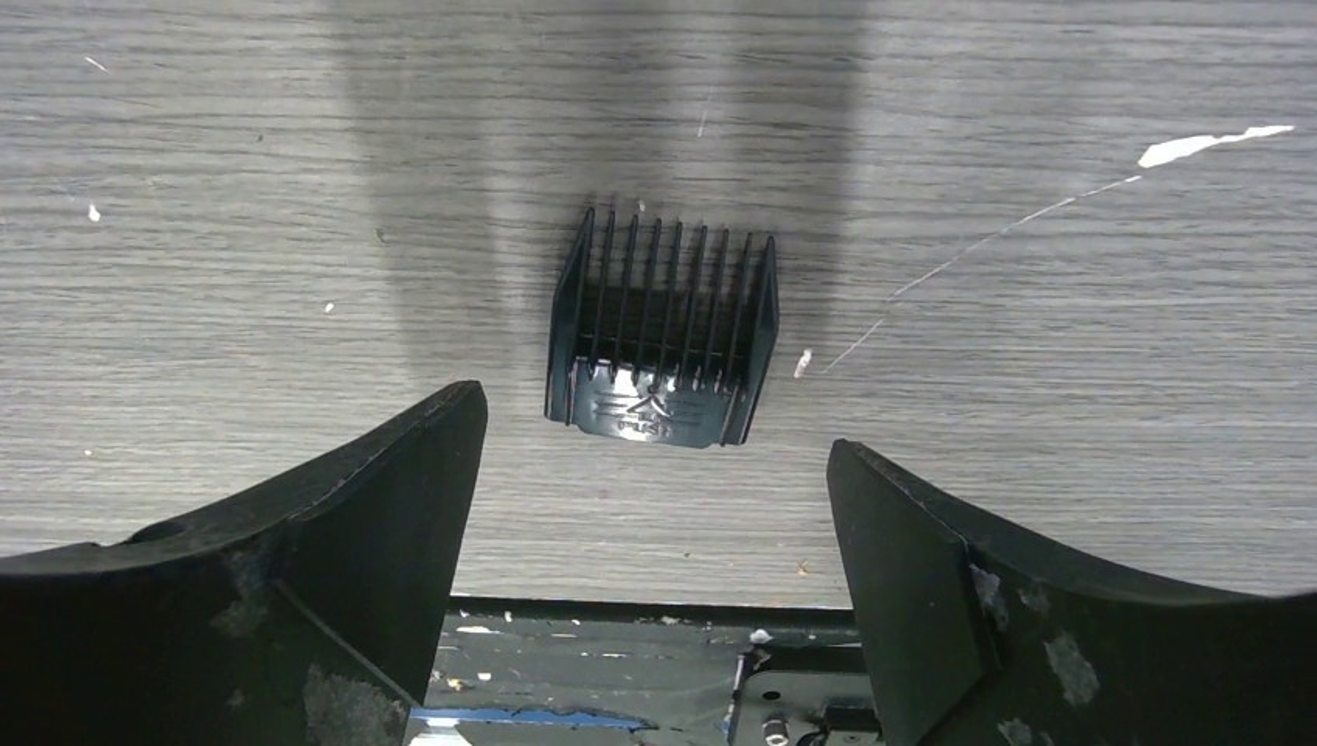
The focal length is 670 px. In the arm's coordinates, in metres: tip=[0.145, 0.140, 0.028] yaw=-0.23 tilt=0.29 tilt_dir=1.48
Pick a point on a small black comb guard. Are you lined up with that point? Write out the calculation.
Small black comb guard: pixel (665, 299)
Where the gripper would land: (651, 422)
Error right in the picture ≈ 0.003 m
Error up in the picture ≈ 0.028 m
Picture right, in the arm's axes = (cos(yaw), sin(yaw)) = (cos(-0.23), sin(-0.23)) = (0.974, -0.228)
Picture up, in the arm's axes = (-sin(yaw), cos(yaw)) = (0.228, 0.974)
Move = error right × picture right + error up × picture up = 0.003 × (0.974, -0.228) + 0.028 × (0.228, 0.974) = (0.009, 0.027) m
Goal = tip + move = (0.145, 0.140) + (0.009, 0.027) = (0.154, 0.167) m
Distance to move = √(0.009² + 0.027²) = 0.028 m
Lined up (within 0.02 m)? 0.028 ≥ 0.02, so no
